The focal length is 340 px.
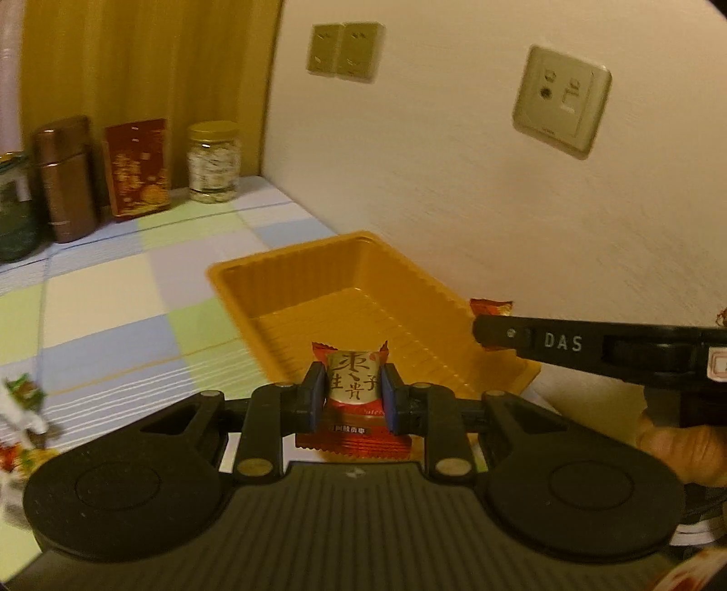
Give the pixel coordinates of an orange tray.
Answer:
(363, 296)

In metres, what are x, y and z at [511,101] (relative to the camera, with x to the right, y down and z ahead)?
(0.157, -0.185, 0.275)

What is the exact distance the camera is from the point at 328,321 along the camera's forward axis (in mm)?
383

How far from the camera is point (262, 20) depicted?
496 mm

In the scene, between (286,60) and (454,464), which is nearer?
(454,464)

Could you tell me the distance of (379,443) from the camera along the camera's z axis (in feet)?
0.425

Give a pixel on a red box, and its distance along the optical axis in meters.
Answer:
(138, 167), 0.450 meters

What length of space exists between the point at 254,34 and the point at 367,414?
2.267ft

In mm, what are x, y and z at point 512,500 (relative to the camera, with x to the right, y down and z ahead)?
(28, 38, 47)

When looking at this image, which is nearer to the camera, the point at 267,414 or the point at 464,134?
the point at 267,414

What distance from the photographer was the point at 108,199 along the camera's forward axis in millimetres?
474

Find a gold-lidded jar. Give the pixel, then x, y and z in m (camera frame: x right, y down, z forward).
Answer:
(213, 162), at (-0.244, -0.218, 0.528)

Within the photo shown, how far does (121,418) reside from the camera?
23.2 cm

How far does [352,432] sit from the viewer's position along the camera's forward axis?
131 mm

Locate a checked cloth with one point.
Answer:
(113, 309)

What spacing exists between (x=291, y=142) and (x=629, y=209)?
559 millimetres

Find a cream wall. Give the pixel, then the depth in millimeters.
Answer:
(477, 191), 341 millimeters

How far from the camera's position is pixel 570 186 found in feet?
0.852

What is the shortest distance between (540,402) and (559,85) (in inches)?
12.98

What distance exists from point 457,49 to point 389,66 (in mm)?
108

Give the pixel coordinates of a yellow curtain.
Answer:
(136, 59)

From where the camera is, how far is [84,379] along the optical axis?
0.250 metres

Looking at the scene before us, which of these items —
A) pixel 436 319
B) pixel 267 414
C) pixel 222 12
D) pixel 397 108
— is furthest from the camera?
pixel 222 12
